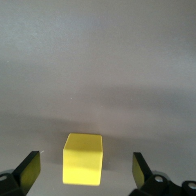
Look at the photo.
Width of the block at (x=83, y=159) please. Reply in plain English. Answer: The width across the block at (x=83, y=159) works out to 50 millimetres.
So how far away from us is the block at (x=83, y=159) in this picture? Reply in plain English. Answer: The block at (x=83, y=159) sits 198 millimetres from the camera.
